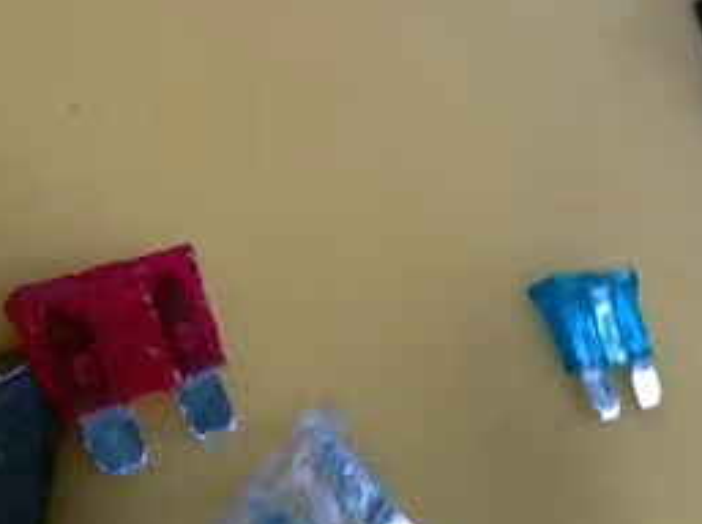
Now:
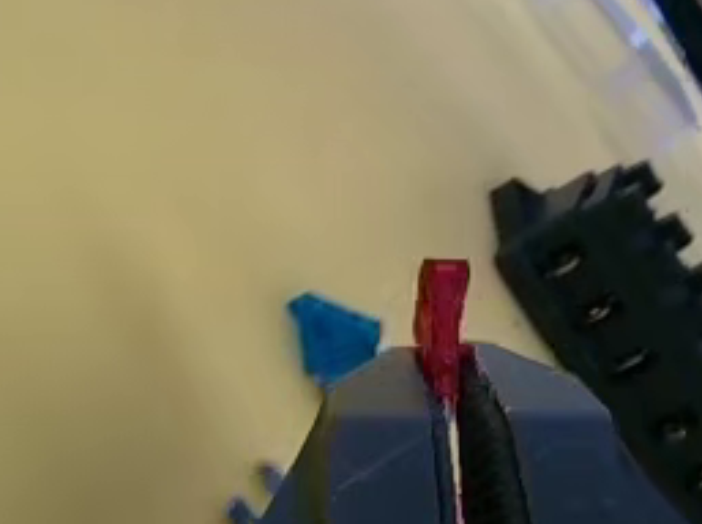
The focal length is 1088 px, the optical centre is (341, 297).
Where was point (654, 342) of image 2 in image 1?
out of view
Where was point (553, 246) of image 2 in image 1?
out of view
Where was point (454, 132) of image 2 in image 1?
out of view
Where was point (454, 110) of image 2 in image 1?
out of view
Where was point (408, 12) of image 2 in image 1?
out of view
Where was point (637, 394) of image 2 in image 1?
out of view
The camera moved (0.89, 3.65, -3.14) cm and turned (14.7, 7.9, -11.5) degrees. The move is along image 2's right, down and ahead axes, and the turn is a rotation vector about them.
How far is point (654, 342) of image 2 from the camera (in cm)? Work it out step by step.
In image 1: out of view, so can't triangulate
Depth by eye ≈ 24.8 cm
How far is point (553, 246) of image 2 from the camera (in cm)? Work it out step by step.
In image 1: out of view, so can't triangulate
Depth by eye ≈ 25.4 cm
